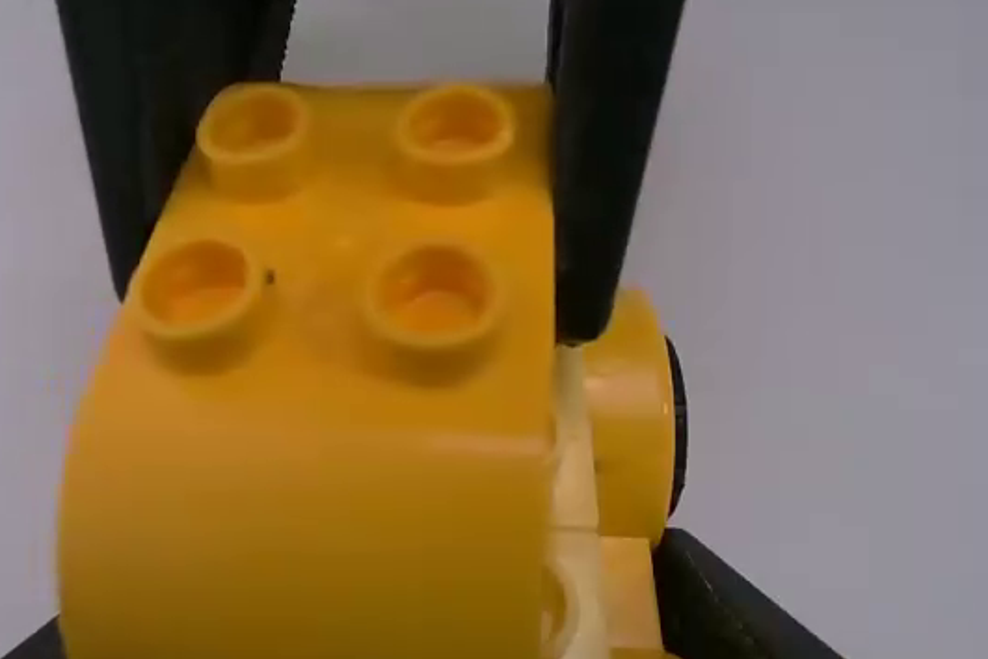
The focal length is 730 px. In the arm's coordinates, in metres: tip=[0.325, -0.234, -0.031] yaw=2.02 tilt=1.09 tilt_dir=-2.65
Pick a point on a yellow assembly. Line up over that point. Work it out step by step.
Yellow assembly: pixel (298, 548)
Going straight down, the gripper lands at: (412, 576)
Gap right in the image ≈ -0.003 m
Gap up in the image ≈ -0.013 m, after correcting for the viewing angle (in raw pixels, the point is above the landing spot)
Image right, in the arm's axes = (cos(yaw), sin(yaw)) = (cos(2.02), sin(2.02)) = (-0.434, 0.901)
Image up, in the arm's axes = (-sin(yaw), cos(yaw)) = (-0.901, -0.434)
Move = gap right × image right + gap up × image up = -0.003 × (-0.434, 0.901) + (-0.013) × (-0.901, -0.434) = (0.013, 0.003) m
Target = tip + move = (0.325, -0.234) + (0.013, 0.003) = (0.338, -0.231) m
Length of the move = √(0.013² + 0.003²) = 0.013 m
Lined up before moving (within 0.02 m)? 0.013 < 0.02, so yes
